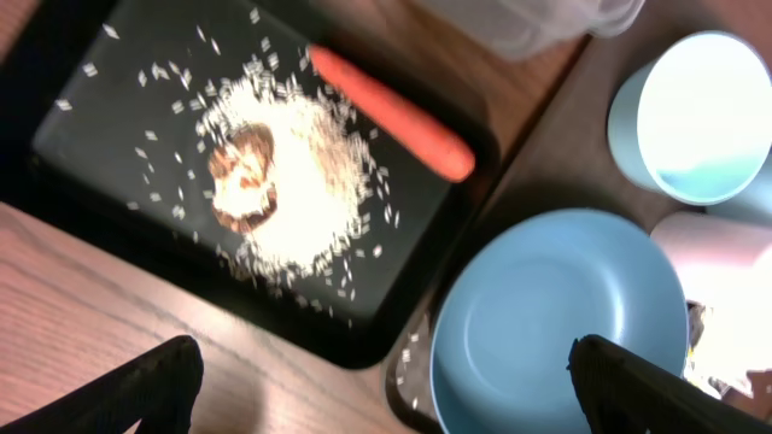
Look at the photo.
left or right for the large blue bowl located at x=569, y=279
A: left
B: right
B
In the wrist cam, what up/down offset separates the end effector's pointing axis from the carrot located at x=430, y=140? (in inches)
Up: 0.1 in.
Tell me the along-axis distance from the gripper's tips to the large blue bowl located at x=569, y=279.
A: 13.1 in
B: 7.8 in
B
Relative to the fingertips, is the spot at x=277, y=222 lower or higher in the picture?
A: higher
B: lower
A
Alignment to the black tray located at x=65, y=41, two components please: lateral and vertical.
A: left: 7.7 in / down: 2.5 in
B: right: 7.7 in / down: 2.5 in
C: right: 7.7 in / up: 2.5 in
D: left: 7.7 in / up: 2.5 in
D
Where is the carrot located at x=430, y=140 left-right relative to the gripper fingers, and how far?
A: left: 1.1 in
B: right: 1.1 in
B
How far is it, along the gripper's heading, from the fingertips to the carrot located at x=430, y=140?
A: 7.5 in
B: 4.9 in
A
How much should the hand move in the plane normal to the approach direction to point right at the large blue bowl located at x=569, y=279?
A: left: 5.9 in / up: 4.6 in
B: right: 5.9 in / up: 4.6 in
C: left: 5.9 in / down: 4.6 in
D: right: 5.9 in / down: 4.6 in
D
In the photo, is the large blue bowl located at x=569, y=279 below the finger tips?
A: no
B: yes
A
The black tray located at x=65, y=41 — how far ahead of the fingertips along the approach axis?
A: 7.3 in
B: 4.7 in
A
